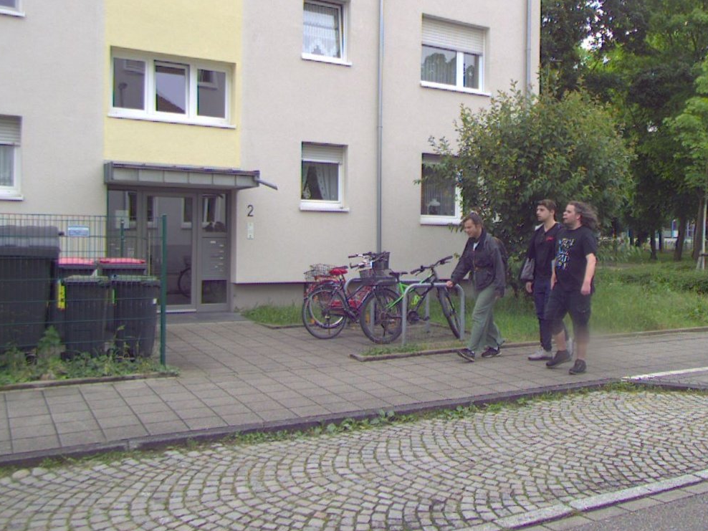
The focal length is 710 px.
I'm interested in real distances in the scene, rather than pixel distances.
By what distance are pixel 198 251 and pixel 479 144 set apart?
534 centimetres

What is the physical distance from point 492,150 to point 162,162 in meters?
5.62

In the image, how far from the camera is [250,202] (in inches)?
510

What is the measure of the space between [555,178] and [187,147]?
20.5 feet

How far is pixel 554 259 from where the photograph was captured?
7.88 metres

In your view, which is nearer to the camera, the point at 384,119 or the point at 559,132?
the point at 559,132

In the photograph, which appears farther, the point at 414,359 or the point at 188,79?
the point at 188,79

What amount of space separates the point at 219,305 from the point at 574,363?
7.24 m

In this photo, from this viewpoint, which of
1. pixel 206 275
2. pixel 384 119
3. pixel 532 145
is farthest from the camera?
pixel 384 119

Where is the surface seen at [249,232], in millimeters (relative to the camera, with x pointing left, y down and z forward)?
(1885, -587, 12981)

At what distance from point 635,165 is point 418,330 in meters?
30.7

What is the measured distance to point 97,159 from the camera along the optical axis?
38.2ft

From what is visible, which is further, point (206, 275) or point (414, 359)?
point (206, 275)

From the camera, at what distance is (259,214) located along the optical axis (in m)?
13.0

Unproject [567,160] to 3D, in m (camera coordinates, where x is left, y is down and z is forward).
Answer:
(-3.67, -1.74, 11.87)

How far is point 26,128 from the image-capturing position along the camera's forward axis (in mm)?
11276

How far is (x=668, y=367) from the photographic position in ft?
25.6

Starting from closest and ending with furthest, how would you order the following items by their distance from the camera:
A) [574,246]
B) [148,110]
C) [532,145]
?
[574,246]
[532,145]
[148,110]

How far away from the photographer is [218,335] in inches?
382

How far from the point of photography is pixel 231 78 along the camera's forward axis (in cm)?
1270

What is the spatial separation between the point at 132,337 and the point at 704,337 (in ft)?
25.4

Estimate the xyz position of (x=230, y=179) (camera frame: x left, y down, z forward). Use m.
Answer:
(2.02, -1.37, 11.72)

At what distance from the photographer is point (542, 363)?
7869 millimetres
